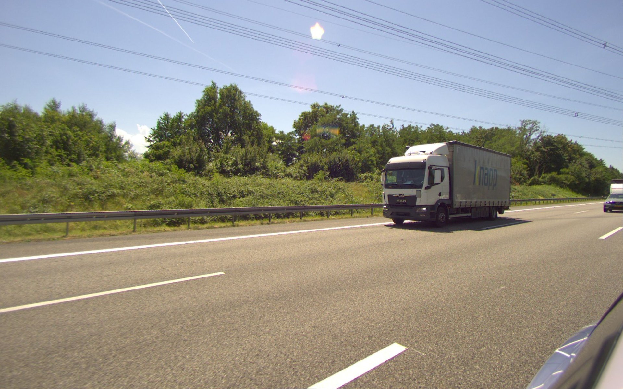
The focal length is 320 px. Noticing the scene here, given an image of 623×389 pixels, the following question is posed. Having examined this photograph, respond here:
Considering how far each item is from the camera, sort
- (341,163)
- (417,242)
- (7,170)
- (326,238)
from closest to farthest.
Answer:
(417,242), (326,238), (7,170), (341,163)

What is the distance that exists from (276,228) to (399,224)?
5.55 m

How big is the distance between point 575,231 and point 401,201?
624 centimetres

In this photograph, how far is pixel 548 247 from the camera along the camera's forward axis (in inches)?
339

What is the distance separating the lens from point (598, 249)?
26.9 ft

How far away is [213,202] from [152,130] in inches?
1441

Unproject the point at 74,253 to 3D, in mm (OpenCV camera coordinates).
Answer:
(-5402, 1388, 7476)

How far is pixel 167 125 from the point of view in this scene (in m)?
46.2

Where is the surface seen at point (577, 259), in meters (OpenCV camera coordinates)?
(5.93, 1.45, 7.06)

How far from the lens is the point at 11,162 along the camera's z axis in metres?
16.9

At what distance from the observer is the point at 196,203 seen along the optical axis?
16174mm

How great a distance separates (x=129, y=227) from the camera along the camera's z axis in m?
12.8

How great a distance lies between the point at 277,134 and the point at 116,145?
971 inches

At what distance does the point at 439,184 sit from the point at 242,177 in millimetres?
13750

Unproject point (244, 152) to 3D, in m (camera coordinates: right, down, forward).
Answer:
(-5.06, -2.98, 25.95)

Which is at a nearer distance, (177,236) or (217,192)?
(177,236)

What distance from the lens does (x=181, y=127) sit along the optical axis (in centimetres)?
4756

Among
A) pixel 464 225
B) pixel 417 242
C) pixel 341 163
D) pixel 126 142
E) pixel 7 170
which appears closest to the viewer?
pixel 417 242

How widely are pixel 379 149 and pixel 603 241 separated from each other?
5293 cm

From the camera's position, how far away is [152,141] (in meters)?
46.9

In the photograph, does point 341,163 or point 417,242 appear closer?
point 417,242

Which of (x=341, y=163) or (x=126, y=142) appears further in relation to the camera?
(x=126, y=142)

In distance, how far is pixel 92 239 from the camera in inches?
375
